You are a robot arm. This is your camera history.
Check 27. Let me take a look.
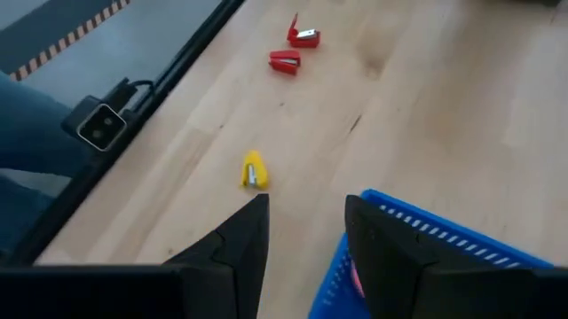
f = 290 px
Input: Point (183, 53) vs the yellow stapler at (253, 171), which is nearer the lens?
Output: the yellow stapler at (253, 171)
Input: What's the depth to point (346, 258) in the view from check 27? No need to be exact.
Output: approx. 225 mm
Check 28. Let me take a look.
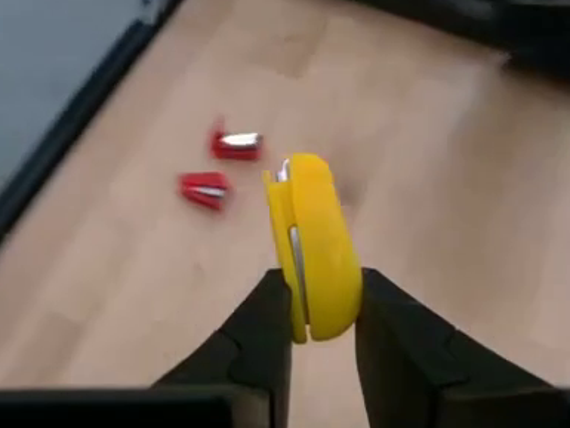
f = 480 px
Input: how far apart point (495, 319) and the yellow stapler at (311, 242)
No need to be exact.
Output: approx. 287 mm
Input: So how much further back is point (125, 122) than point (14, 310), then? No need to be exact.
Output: approx. 66 mm
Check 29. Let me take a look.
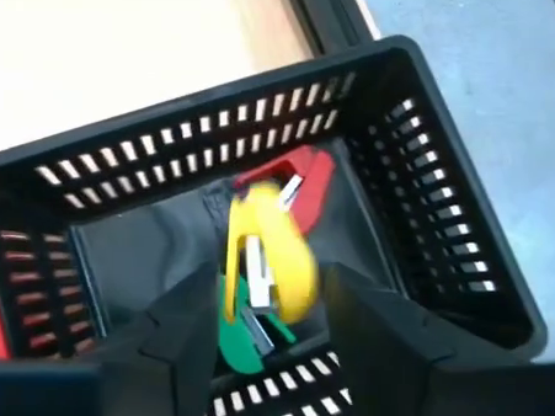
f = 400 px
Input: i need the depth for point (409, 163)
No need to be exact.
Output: approx. 156 mm
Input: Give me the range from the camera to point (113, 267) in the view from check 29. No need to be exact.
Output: approx. 159 mm
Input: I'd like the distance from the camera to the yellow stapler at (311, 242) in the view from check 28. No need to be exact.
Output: approx. 98 mm
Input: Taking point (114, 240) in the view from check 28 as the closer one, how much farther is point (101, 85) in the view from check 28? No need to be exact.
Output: approx. 57 mm
